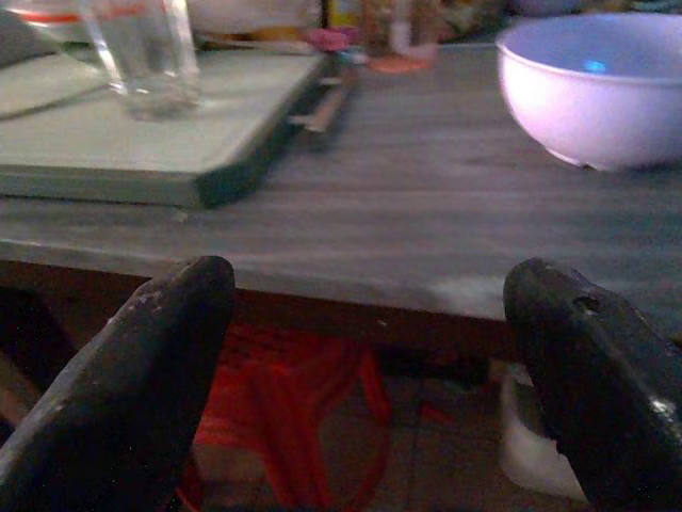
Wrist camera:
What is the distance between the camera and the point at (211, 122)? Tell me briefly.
The distance from the camera to the point at (211, 122) is 0.286 meters.

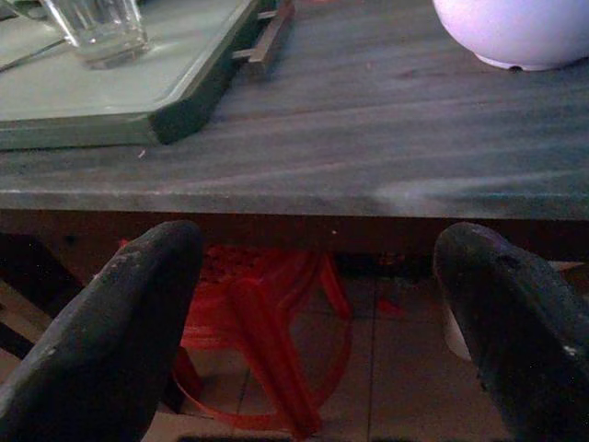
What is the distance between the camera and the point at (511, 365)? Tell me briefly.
The distance from the camera to the point at (511, 365) is 0.071 meters.

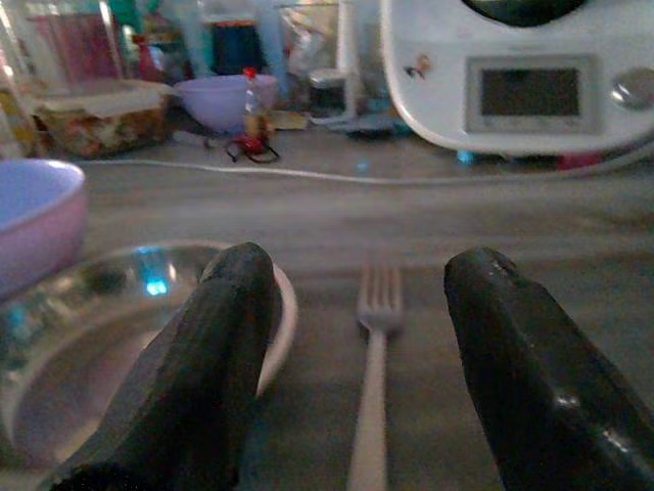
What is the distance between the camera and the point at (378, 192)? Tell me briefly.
The distance from the camera to the point at (378, 192) is 0.362 meters.

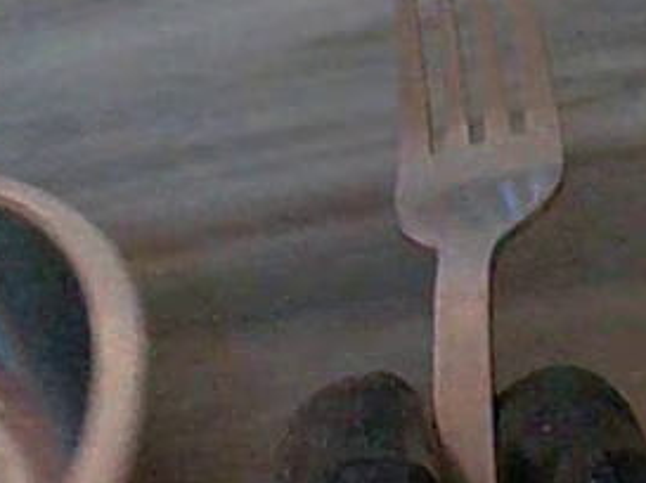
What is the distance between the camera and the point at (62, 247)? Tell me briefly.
The distance from the camera to the point at (62, 247) is 0.131 meters.

